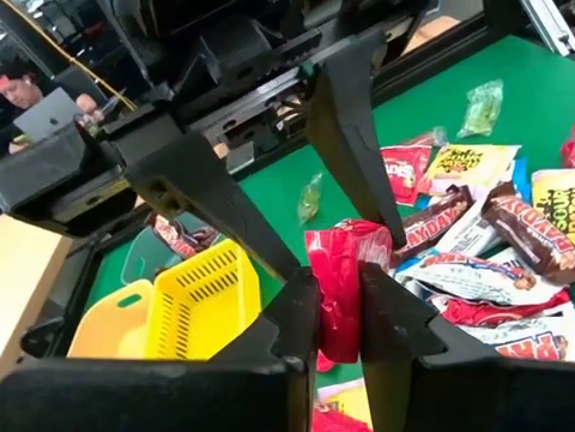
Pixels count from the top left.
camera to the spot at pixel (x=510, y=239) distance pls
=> I'd say 29.1 cm.
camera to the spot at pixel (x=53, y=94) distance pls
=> I'd say 204.4 cm.
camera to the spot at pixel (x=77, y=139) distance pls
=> I'd say 12.5 cm.
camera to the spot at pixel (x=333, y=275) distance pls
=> I'd say 9.3 cm.
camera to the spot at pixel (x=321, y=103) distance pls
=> I'd say 15.7 cm.
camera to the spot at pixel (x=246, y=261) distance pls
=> I'd say 39.2 cm.
